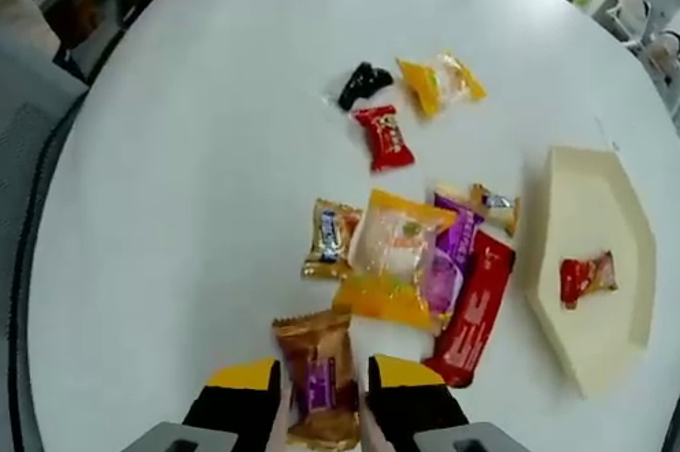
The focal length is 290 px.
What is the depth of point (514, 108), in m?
0.206
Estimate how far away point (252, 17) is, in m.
0.220
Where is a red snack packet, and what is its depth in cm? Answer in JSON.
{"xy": [385, 141], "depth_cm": 17.4}
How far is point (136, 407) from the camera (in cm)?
13.0
